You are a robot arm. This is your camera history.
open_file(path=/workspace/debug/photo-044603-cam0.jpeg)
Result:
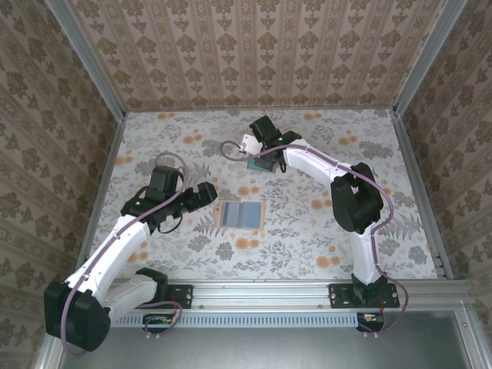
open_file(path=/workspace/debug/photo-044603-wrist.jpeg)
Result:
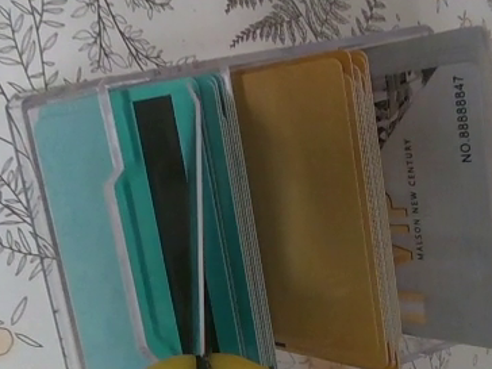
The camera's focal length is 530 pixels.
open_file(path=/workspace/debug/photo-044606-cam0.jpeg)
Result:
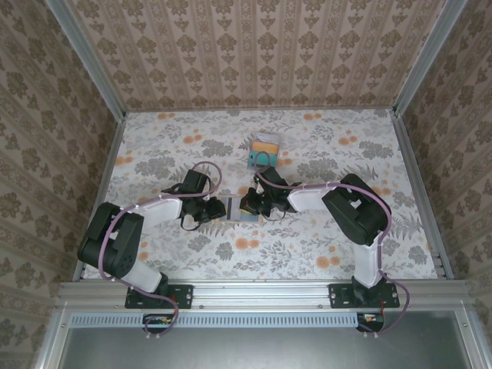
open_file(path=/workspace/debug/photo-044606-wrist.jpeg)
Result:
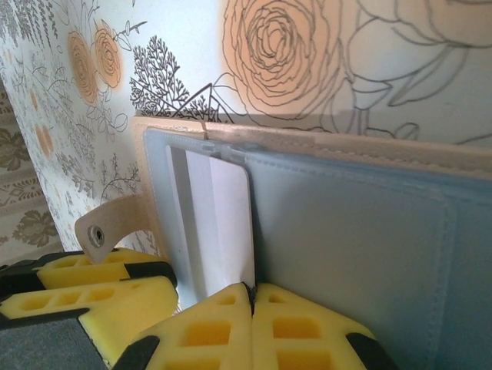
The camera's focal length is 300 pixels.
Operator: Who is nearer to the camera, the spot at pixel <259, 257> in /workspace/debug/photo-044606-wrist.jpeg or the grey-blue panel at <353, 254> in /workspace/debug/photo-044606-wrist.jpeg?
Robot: the grey-blue panel at <353, 254> in /workspace/debug/photo-044606-wrist.jpeg
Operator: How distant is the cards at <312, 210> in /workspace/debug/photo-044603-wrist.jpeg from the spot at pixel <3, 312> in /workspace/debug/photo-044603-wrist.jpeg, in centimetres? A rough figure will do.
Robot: approx. 10 cm
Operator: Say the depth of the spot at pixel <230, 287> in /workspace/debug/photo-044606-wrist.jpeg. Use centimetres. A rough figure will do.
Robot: approx. 9 cm
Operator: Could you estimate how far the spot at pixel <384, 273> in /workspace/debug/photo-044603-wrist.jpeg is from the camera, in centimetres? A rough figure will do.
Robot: approx. 15 cm
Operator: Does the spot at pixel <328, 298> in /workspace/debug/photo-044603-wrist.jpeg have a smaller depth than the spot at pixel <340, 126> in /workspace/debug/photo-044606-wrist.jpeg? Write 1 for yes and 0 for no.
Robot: 0
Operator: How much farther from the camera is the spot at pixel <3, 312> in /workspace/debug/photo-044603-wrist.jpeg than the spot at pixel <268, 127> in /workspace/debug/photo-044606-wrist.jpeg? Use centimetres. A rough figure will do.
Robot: 8 cm
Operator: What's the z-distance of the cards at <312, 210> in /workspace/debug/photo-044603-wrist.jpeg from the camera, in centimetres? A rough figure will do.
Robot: approx. 16 cm
